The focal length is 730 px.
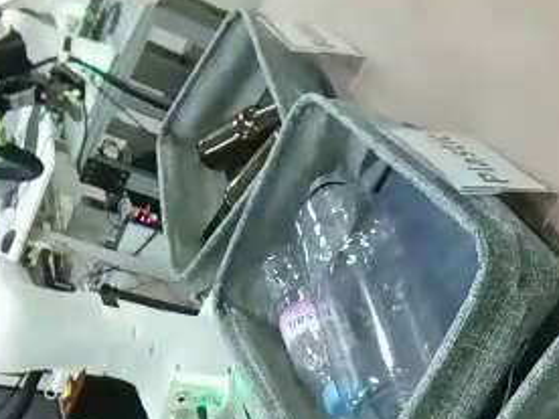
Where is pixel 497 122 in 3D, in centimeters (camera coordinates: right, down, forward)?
(16.7, -6.9, 54.9)

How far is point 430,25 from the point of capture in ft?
2.17

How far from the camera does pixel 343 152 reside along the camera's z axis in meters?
0.64

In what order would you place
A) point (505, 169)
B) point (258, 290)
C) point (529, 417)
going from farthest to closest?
point (258, 290) → point (505, 169) → point (529, 417)

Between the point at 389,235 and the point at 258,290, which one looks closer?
the point at 389,235

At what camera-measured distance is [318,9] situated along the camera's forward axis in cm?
87.1

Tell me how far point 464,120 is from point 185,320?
568 millimetres

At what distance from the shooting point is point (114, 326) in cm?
97.3

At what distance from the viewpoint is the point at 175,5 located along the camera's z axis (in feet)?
7.40

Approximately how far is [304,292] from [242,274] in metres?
0.06

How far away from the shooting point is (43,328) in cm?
91.6

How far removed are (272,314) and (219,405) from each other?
380mm

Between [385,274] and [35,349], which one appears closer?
[385,274]

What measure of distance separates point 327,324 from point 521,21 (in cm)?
30.2

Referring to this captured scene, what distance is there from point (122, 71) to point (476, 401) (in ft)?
6.85

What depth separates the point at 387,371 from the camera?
54.5cm

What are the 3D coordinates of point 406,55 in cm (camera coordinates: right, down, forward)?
(11.9, -14.8, 68.3)

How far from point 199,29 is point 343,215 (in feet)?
6.02

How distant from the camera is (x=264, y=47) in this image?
76.3cm

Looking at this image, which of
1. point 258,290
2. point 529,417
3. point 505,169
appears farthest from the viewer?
point 258,290

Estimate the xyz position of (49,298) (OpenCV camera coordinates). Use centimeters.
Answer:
(-30.6, 11.4, 93.9)

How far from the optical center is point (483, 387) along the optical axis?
40.9cm

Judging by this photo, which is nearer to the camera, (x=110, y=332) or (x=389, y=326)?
(x=389, y=326)
